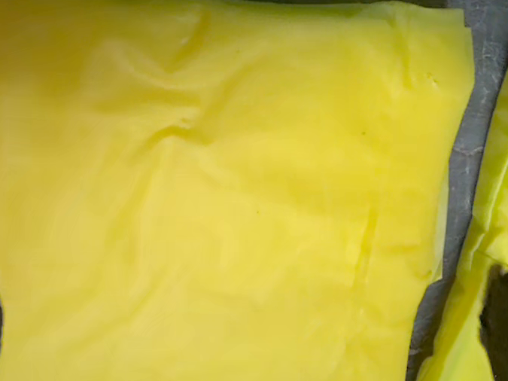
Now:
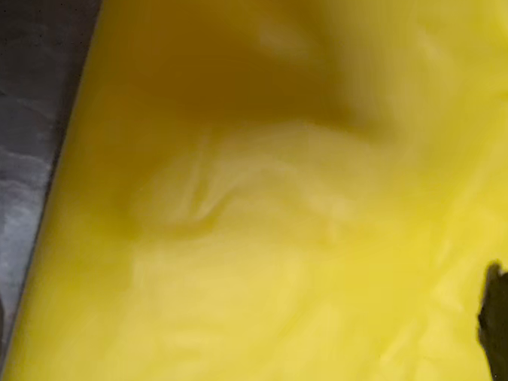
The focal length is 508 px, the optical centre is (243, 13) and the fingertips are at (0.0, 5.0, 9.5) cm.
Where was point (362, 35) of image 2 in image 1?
out of view
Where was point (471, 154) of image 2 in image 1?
[140, 189]
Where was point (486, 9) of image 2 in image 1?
[124, 62]
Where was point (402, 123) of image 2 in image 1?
[52, 180]
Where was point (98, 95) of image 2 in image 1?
out of view
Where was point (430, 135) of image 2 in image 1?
[92, 183]
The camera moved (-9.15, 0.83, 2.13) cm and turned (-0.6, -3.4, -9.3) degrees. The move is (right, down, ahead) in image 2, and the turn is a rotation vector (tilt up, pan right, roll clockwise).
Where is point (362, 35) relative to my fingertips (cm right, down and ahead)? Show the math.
In image 1: out of view, so can't triangulate
Depth by eye ≈ 12.5 cm
Right of the camera = (x - centre x) · depth / focal length = (362 - 243) · 12.5 / 508 = 2.9 cm
Down from the camera = (y - centre y) · depth / focal length = (35 - 13) · 12.5 / 508 = 0.5 cm
From the fingertips = (right, down, depth) - fingertips = (2.9, 0.5, 12.5) - (0.0, 5.0, 9.5) = (2.9, -4.5, 3.0) cm
Is that point where the fingertips would close? no
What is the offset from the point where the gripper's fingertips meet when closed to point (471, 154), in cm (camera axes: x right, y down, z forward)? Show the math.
In image 1: (140, 189)
Lens distortion: small
Corrected for the turn = (140, 189) rotated by (0.6, 3.4, 9.3) degrees = (145, 165)
Parallax in x = 145 - 471 = -326 px
Pixels from centre = 145 - 243 = -98 px
Depth = (focal length · move right - pixels from centre · move ahead) / parallax = (508 · (-9.15) - (-98) · 2.13) / (-326) = (-4648.2 - (-208.74)) / (-326) = -4439.46 / (-326) = 13.6 cm
Right of the camera ≈ 6.1 cm
Down from the camera ≈ 3.5 cm
From the fingertips = (right, down, depth) - fingertips = (6.1, 3.5, 13.6) - (0.0, 5.0, 9.5) = (6.1, -1.5, 4.1) cm
Is that point where the fingertips would close? no
